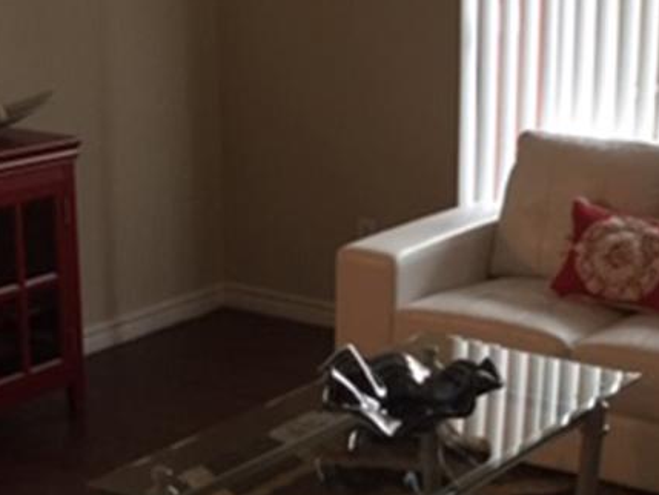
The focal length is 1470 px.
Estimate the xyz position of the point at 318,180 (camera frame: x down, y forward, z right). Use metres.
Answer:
(-0.24, 5.37, -0.03)

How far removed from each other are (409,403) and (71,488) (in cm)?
133

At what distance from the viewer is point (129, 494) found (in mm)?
2685

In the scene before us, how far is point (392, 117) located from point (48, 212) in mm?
1342

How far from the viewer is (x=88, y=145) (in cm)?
503

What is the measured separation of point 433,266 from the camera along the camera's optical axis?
417 centimetres

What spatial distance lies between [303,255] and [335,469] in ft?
8.79

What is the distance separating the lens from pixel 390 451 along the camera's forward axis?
9.53 ft

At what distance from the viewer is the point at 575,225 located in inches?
164

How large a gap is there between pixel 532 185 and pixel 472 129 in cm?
60

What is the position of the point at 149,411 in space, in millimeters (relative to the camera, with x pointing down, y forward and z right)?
(497, 4548, -537)

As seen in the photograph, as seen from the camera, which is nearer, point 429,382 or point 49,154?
point 429,382

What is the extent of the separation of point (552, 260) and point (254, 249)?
1584 millimetres

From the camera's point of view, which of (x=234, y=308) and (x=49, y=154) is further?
(x=234, y=308)

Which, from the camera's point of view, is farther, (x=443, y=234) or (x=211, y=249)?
(x=211, y=249)

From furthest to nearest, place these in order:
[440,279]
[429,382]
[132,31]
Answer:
[132,31], [440,279], [429,382]

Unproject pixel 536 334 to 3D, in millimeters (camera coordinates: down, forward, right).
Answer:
(226, 3791, 539)

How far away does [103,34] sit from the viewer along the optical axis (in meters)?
5.02

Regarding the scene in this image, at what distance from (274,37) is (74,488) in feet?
6.62

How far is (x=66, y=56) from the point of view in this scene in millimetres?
4902

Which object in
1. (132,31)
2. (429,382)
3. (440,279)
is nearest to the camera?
(429,382)

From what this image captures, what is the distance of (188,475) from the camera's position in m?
2.77

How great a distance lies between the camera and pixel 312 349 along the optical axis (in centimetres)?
515
